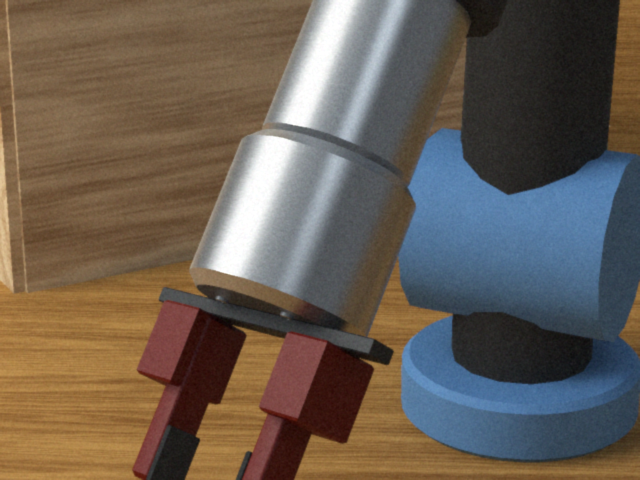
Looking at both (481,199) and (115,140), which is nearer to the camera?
(481,199)

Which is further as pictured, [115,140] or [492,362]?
[115,140]

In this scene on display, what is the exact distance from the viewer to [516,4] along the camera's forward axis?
88.9 cm

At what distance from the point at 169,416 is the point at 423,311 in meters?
0.500

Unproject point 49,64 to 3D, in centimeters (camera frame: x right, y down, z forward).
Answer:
(-17.2, -11.2, 111.1)

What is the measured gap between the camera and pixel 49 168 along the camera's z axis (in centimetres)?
113.4

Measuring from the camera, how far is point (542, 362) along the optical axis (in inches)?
37.26

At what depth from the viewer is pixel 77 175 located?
3.759 ft

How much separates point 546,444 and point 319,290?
356 millimetres

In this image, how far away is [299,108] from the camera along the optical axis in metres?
0.631

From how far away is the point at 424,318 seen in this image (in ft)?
3.664

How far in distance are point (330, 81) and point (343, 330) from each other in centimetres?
9.0

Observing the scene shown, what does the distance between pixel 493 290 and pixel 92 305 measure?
1.051ft

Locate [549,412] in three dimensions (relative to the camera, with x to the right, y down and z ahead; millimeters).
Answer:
(122, 92, 926)

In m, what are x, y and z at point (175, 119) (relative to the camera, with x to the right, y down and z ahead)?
(-0.097, -0.081, 1.168)

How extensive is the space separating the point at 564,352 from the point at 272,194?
1.219 feet

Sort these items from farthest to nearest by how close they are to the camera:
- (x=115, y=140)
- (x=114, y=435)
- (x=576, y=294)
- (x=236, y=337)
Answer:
1. (x=115, y=140)
2. (x=114, y=435)
3. (x=576, y=294)
4. (x=236, y=337)

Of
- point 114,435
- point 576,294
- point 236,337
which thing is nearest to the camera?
point 236,337

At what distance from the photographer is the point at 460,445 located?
0.945 metres

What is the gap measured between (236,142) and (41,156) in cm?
14.1

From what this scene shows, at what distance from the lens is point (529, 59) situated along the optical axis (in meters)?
0.894

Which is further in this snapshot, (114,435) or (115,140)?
(115,140)

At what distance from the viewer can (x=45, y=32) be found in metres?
1.102
